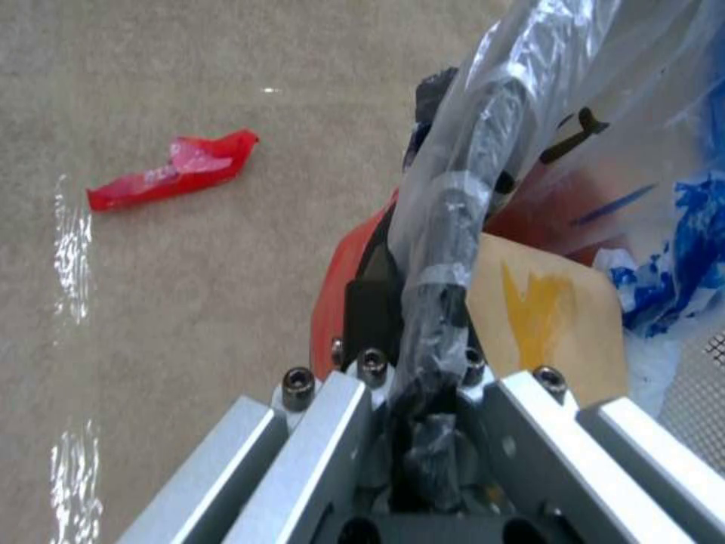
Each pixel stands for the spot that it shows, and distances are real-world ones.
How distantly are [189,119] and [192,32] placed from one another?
0.152 meters

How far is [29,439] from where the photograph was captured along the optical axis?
37.5 cm

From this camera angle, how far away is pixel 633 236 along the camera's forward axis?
0.649 ft

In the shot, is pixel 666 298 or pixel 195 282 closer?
pixel 666 298

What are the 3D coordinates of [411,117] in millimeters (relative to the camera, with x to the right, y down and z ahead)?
(102, -237, 759)

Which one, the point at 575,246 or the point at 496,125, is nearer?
the point at 496,125

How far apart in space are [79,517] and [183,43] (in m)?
0.555

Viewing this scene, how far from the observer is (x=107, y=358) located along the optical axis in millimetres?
425

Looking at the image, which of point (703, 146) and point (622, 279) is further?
point (622, 279)

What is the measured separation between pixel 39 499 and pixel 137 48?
0.508 metres

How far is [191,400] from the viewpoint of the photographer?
43.6 cm

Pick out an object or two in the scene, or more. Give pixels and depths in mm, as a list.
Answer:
- plastic liner [468, 227]: 98 mm

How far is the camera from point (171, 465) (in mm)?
405

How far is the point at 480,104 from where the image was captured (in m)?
0.108

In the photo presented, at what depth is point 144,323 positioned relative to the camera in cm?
45.3

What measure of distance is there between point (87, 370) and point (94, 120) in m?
0.287

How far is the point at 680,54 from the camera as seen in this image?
0.515ft

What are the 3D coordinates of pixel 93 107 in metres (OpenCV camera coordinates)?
(-0.395, -0.180, 0.538)
